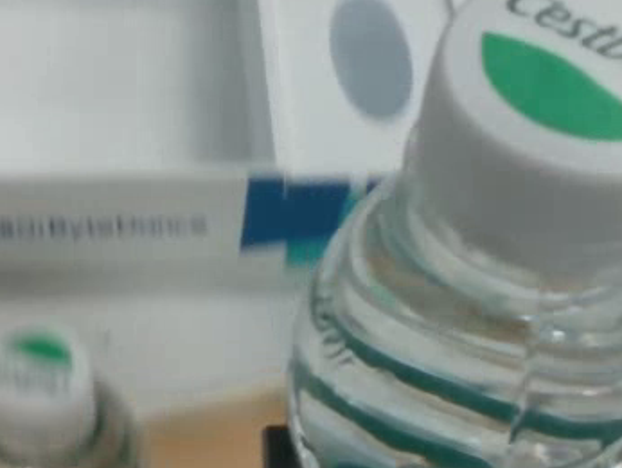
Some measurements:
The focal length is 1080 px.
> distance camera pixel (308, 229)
Close to 53.3cm.
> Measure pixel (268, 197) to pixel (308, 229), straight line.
It's about 3.5cm.
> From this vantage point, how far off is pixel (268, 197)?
50.7cm or so.
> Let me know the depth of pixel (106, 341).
It's roughly 52.1cm from the lens.
